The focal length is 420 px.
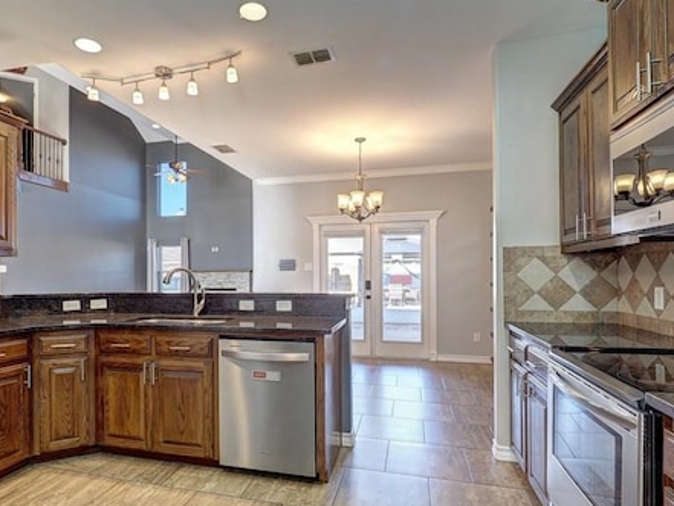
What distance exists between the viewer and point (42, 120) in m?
6.80

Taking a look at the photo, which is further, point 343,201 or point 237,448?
point 343,201

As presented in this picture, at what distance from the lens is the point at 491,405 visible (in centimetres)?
405

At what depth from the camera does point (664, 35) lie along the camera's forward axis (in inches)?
63.3

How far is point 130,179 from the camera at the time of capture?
28.6ft

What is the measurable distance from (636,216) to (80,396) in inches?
126

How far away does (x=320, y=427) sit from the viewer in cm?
241

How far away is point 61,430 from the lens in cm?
249

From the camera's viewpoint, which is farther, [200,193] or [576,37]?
[200,193]

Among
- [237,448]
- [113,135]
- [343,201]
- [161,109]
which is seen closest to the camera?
[237,448]

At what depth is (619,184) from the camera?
1.93 metres

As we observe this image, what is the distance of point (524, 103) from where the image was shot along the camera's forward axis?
9.93 feet

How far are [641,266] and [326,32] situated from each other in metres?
2.32

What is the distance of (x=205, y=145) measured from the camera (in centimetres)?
507

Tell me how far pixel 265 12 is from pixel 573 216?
2174 millimetres

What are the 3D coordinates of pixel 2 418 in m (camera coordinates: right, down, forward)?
(-2.01, 0.99, 2.21)

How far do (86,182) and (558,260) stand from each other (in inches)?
309

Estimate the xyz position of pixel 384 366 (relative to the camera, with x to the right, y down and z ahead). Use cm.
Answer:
(62, 159, 579)

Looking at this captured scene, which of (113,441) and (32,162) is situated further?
(32,162)

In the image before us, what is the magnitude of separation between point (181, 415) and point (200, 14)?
8.07ft

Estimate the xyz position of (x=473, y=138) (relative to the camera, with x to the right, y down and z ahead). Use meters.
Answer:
(1.53, -1.31, 5.14)

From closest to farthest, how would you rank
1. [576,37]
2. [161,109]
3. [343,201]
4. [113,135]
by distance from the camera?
[576,37], [161,109], [343,201], [113,135]

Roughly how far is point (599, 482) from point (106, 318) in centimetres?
300
